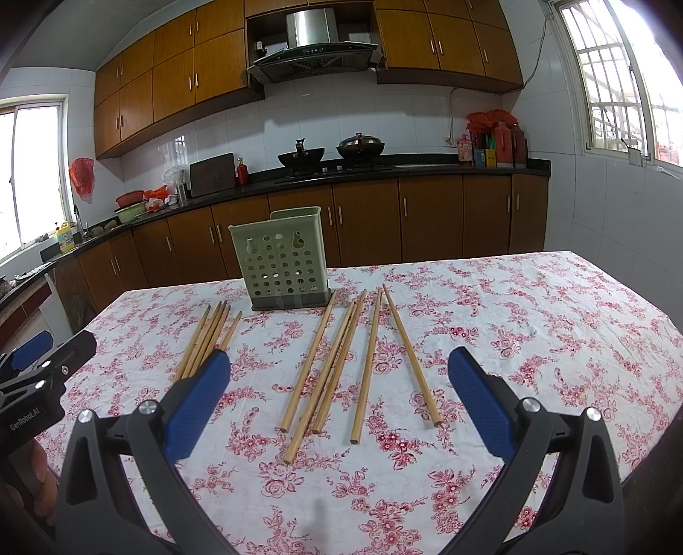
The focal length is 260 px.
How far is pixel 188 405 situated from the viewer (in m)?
0.071

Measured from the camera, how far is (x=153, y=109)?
127.4 cm

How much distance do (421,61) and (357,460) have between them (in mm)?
1960

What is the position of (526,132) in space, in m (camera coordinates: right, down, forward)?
(1.441, -1.133, 1.410)

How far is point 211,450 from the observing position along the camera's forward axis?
0.179 meters

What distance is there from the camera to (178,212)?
1.432m

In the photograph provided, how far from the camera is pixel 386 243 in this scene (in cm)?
154.8

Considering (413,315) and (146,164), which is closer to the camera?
(413,315)

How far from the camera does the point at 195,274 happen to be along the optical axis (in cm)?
161.4

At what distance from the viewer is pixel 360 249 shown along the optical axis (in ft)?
5.123

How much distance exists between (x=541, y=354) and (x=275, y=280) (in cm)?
37.7

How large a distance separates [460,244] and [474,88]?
138.2 centimetres

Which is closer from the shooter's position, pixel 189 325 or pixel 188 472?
pixel 188 472

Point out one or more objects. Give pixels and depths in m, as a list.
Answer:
- pale green perforated utensil holder (281, 265): 0.373 m

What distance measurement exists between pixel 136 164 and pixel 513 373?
290.2 centimetres

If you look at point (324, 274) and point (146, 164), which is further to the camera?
point (146, 164)

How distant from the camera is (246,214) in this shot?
1460 millimetres

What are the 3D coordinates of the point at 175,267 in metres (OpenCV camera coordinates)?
(-1.163, -0.078, 1.590)
